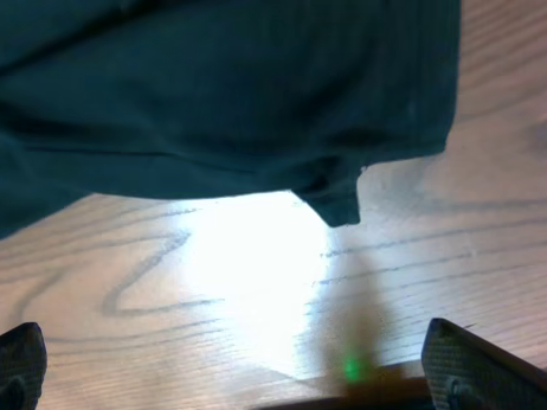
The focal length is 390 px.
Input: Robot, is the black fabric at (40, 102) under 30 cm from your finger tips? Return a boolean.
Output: True
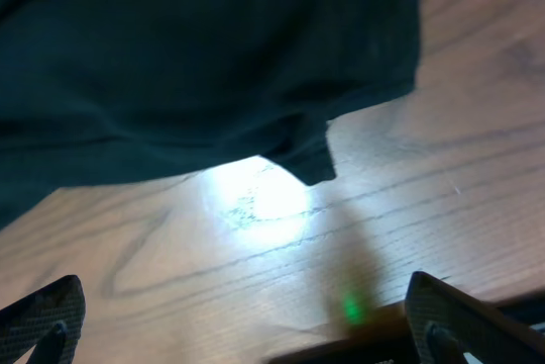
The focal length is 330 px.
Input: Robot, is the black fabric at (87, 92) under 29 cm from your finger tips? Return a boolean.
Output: True
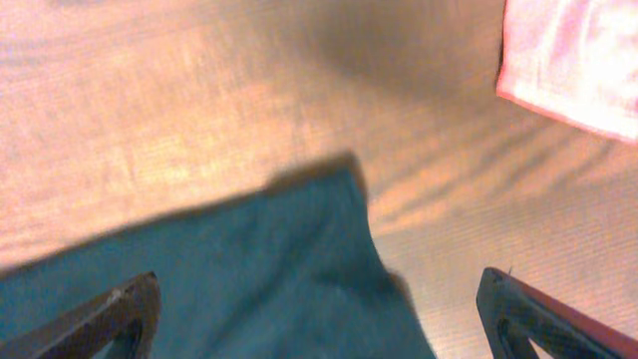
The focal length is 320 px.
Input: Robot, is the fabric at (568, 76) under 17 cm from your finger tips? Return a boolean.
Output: False
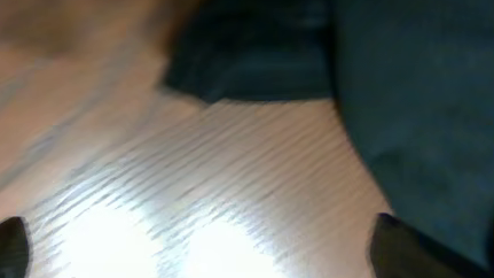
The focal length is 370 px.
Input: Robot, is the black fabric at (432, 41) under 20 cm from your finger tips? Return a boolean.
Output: True
